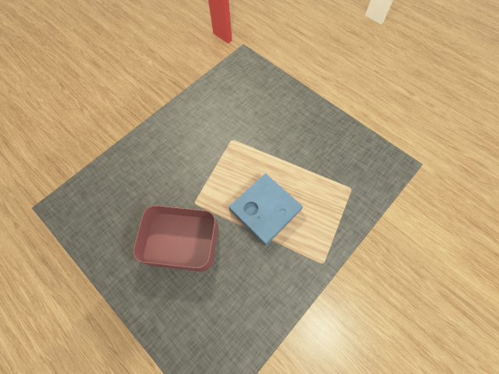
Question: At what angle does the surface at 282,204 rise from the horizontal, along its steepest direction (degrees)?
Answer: 0

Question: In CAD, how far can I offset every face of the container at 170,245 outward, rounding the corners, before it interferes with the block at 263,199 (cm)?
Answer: 4.9

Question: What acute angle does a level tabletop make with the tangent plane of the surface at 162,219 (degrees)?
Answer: 0

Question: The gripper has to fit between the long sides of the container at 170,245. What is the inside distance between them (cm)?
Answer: 14.4

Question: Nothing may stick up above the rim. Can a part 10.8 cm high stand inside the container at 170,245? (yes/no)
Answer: No

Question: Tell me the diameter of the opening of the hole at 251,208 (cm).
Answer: 4.0

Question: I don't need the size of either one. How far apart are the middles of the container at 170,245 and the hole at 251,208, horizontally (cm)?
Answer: 20.8

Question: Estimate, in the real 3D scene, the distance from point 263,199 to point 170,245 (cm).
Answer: 28.6

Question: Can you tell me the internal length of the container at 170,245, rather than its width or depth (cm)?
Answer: 18.8

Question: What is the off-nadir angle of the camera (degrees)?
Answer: 23

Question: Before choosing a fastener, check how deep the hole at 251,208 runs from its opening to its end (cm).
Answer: 1.3

